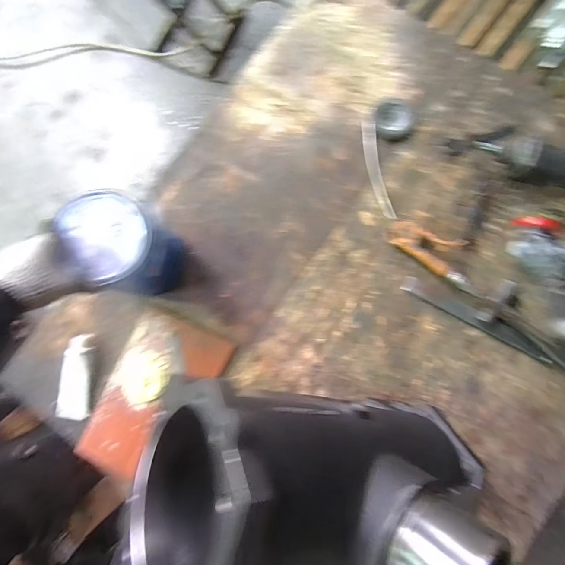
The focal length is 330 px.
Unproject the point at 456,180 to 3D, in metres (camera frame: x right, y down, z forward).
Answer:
(0.341, -0.199, 0.640)

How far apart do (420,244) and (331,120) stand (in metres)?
0.307

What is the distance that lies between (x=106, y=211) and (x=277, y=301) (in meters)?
0.324

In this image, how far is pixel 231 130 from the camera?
2.181 feet

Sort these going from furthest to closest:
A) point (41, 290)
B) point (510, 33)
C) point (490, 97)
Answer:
1. point (510, 33)
2. point (490, 97)
3. point (41, 290)

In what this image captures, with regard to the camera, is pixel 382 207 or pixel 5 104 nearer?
pixel 382 207

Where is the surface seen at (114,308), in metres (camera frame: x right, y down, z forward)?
(-0.325, 0.051, 0.634)

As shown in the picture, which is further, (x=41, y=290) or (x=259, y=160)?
(x=259, y=160)

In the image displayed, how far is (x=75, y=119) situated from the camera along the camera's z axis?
4.005ft

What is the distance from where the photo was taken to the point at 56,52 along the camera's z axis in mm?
1255

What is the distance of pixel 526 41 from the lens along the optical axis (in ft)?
3.331

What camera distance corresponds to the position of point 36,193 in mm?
1219

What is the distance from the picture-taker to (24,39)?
124.0 cm

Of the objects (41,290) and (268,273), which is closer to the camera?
(41,290)

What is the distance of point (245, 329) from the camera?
0.622m

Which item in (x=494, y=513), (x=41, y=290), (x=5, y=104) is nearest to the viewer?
(x=41, y=290)

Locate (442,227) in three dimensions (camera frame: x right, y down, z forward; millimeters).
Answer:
(309, -105, 631)

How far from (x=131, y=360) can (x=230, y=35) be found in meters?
1.212

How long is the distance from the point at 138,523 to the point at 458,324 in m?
0.561

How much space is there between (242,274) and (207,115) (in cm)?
33.2

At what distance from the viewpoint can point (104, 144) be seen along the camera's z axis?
1204 millimetres

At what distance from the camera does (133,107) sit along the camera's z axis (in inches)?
47.92

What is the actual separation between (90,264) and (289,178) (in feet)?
1.280
